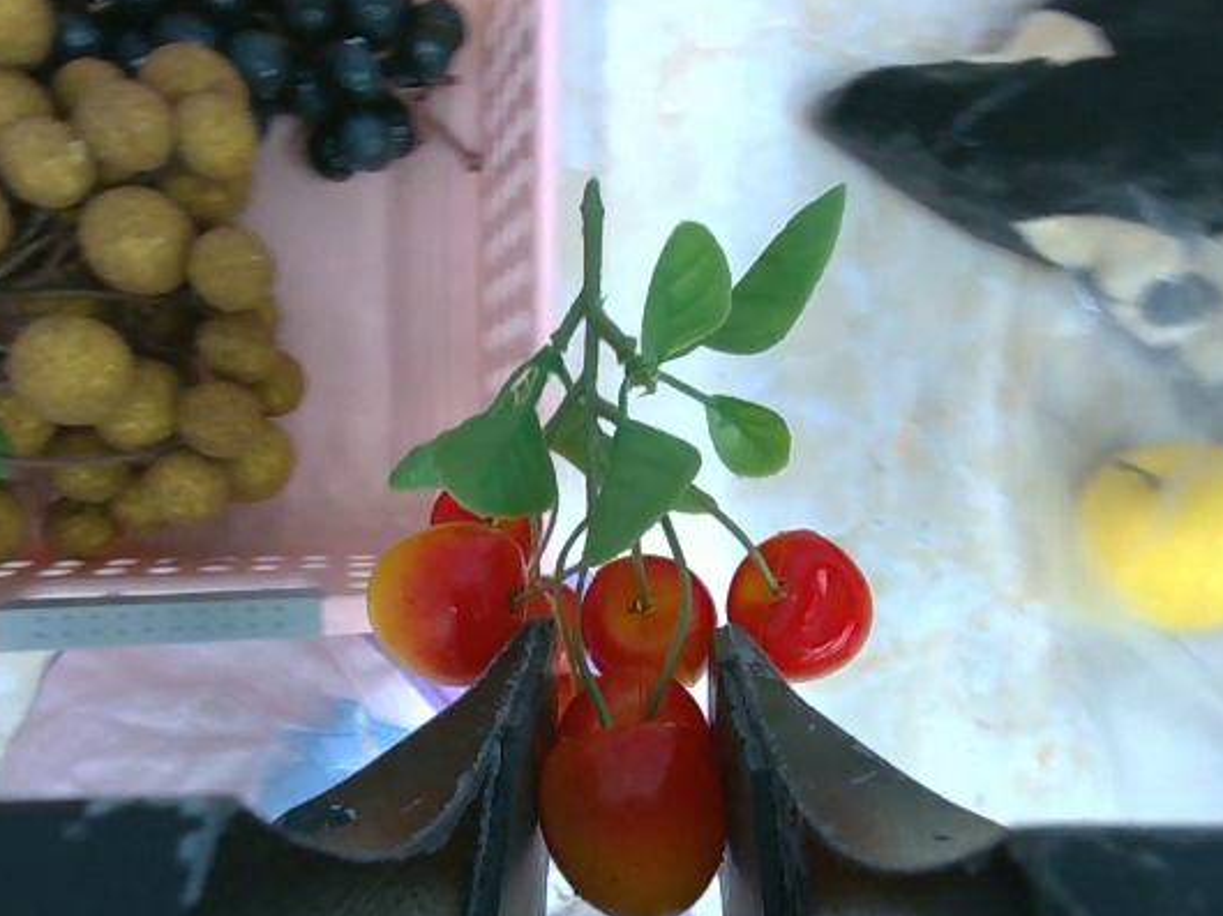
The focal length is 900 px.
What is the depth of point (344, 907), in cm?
4.7
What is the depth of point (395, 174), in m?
0.32
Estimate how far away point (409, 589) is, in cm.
14.0
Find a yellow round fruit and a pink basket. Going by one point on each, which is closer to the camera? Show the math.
Yellow round fruit: at (1187, 529), depth ≈ 35.8 cm
Pink basket: at (414, 266), depth ≈ 32.4 cm
Comparison: 32.4 < 35.8
Answer: pink basket
